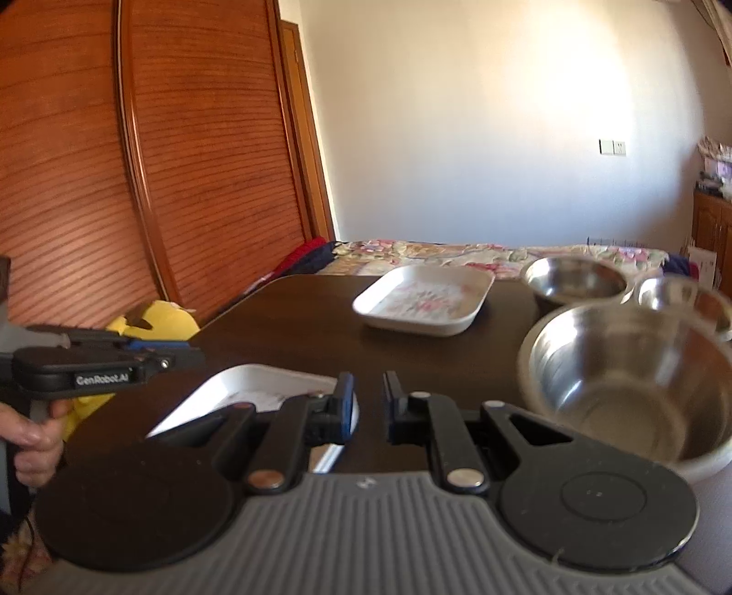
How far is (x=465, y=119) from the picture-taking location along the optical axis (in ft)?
5.62

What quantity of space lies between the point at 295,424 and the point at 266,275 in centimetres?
115.1

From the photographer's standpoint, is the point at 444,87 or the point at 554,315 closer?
the point at 554,315

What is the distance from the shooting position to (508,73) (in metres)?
1.47

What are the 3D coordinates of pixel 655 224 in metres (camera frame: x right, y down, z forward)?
(1.665, -0.444, 1.405)

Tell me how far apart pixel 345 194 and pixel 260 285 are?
1364 mm

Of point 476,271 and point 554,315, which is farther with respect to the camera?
point 476,271

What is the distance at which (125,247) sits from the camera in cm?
71.8

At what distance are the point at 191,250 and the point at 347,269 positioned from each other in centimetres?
55.6

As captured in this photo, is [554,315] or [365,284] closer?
[554,315]

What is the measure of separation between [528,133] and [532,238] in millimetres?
622

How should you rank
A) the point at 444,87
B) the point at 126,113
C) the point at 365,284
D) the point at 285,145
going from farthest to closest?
the point at 444,87
the point at 285,145
the point at 126,113
the point at 365,284

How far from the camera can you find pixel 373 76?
5.944 ft

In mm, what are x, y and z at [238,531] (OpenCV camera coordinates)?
(-20, 36, 41)

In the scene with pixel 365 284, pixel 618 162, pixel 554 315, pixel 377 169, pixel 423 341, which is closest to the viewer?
pixel 554 315

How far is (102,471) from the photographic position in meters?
0.05

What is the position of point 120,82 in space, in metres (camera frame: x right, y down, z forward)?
(-0.651, -0.575, 0.564)

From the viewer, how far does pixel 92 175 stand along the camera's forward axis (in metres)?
0.59

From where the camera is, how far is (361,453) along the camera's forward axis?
0.697ft

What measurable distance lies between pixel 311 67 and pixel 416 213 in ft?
4.24

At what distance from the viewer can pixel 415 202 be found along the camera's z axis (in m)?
2.08

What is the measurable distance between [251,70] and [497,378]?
1266mm

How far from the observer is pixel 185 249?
868 mm
